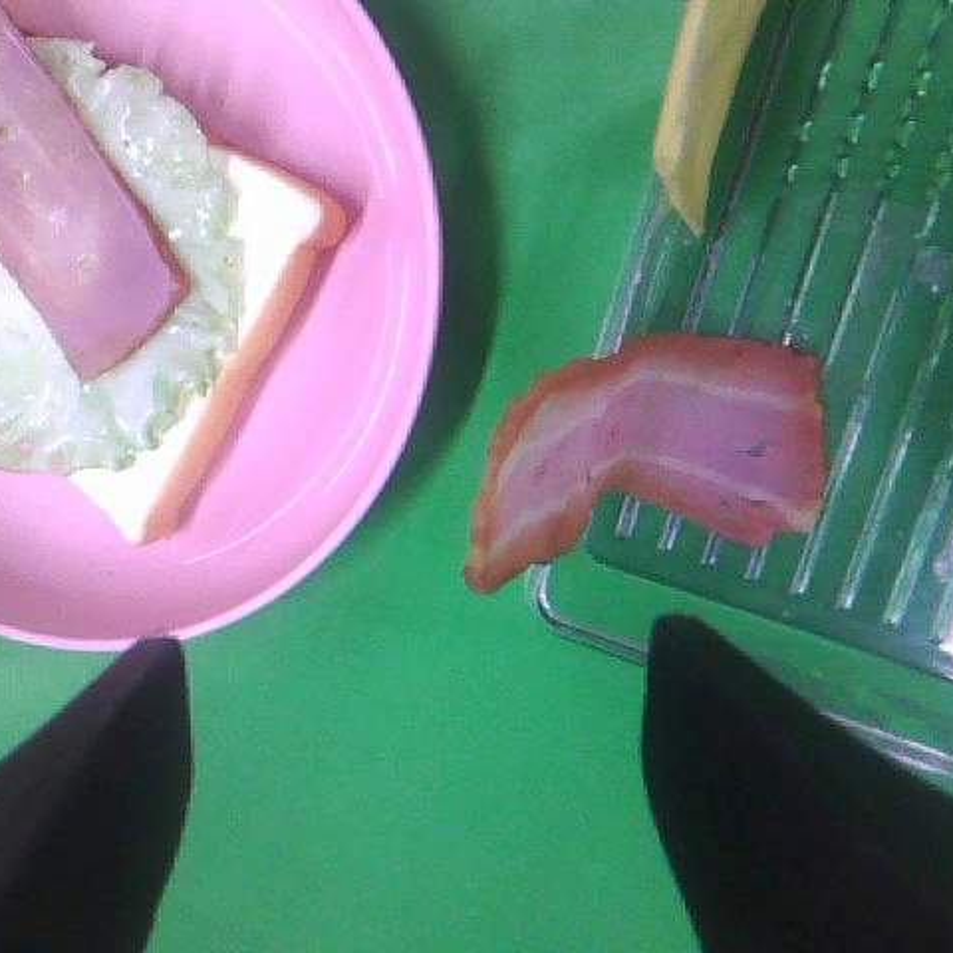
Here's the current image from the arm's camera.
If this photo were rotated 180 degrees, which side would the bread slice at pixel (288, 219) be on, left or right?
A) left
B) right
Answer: B) right
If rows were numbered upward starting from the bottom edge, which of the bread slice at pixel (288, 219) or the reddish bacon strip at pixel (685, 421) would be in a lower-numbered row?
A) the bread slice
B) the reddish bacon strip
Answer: B) the reddish bacon strip
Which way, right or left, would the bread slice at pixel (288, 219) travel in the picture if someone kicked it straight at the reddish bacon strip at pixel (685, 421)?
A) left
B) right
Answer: B) right
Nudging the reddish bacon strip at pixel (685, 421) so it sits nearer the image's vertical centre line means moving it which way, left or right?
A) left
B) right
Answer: A) left
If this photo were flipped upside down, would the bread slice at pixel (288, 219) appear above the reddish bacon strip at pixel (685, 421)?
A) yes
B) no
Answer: B) no
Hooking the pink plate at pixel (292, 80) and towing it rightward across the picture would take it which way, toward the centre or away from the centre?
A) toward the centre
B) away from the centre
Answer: A) toward the centre
